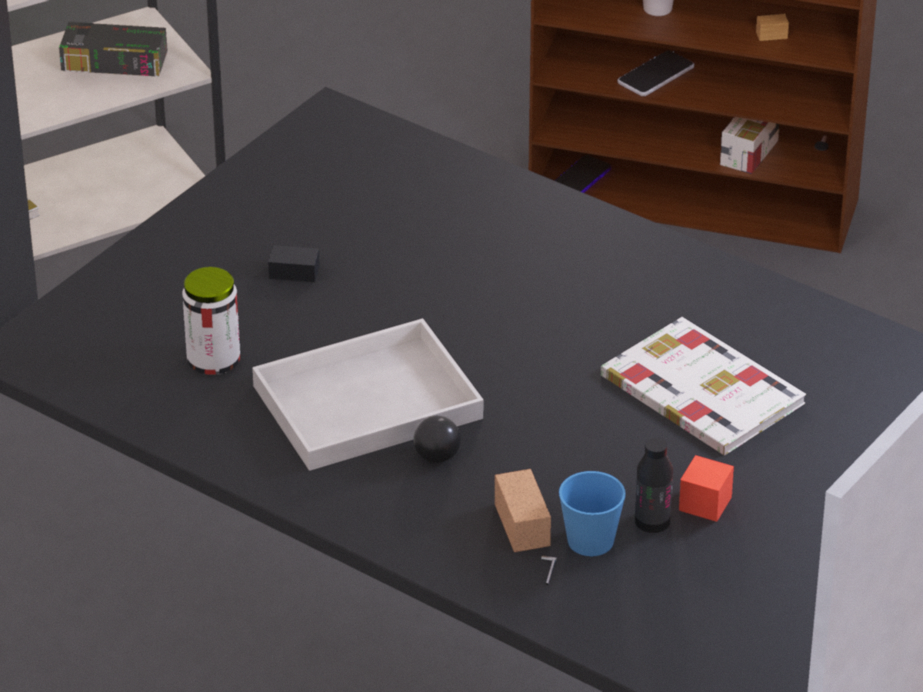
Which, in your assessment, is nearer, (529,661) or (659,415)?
(659,415)

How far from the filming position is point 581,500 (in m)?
4.468

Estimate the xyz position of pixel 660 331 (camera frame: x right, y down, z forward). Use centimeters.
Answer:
(29.4, -2.1, 480.6)

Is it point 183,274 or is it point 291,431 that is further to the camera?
point 183,274

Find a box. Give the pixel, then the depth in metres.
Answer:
[522,510], 4.437 metres

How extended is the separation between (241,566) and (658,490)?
4.851ft

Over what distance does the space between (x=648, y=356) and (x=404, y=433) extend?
39.3 cm

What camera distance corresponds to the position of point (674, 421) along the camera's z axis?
4.667 metres

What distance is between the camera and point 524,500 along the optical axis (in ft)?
14.611

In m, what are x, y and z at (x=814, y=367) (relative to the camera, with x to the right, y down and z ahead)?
(0.517, 0.032, 4.767)

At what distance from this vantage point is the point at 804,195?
6.609 metres

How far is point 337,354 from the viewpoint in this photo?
4763mm

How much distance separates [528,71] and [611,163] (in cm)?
38.8

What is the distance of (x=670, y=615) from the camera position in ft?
14.285

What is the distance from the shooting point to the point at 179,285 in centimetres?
492.4

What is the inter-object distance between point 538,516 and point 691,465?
238 mm

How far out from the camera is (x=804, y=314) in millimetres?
4868

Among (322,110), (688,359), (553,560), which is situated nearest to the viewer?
(553,560)

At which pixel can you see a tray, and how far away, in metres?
(365, 393), 4.717 metres
